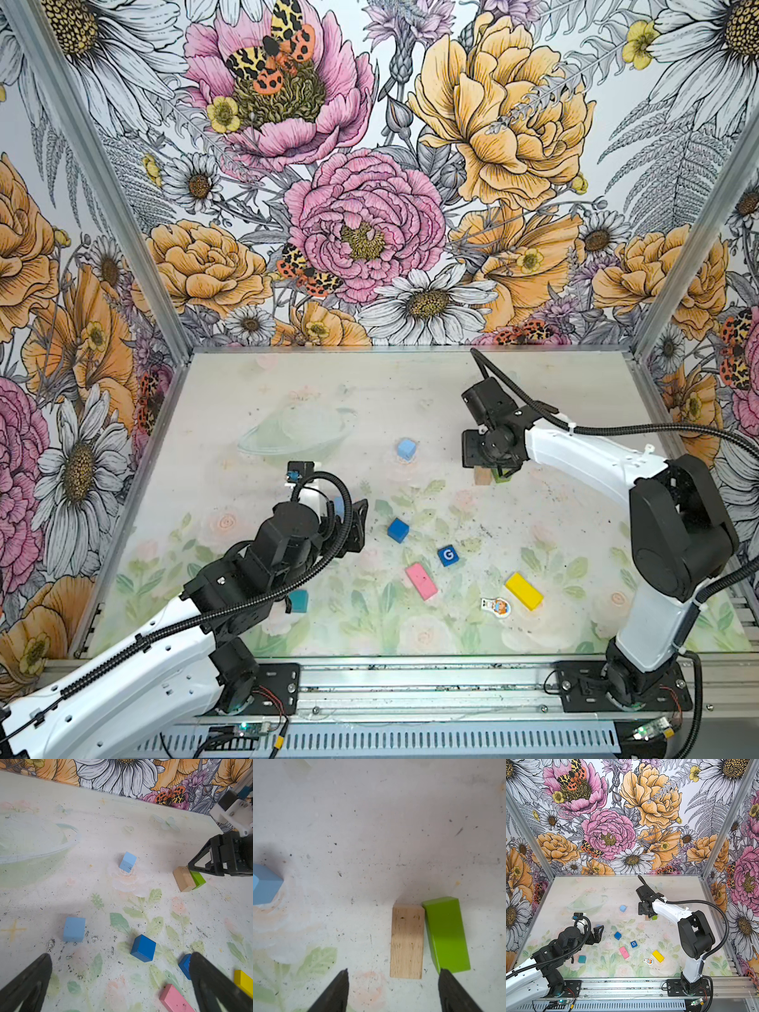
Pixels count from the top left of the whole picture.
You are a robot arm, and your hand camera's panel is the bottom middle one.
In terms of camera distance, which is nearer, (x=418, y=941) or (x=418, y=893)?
(x=418, y=941)

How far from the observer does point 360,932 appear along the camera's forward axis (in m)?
0.170

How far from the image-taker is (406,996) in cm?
16.3

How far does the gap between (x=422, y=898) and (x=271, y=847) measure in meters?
0.175

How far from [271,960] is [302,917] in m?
0.060

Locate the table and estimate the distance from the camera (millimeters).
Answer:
(392, 817), 165 millimeters

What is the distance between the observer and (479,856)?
152 millimetres

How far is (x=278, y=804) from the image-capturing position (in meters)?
0.183

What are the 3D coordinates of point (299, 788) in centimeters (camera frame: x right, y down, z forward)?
(-8.6, -9.8, 18.0)

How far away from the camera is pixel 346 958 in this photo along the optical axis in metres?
0.172

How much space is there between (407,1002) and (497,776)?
24.2 cm

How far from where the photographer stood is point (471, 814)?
0.503 feet

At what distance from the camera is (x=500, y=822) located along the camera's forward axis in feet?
0.489

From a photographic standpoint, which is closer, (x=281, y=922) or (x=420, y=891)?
(x=420, y=891)

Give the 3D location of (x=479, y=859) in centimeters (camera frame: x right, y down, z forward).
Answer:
(10.6, -2.5, 15.2)

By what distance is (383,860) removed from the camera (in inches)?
6.55

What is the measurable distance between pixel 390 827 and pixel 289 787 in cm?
11.8

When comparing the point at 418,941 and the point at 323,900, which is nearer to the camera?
the point at 418,941
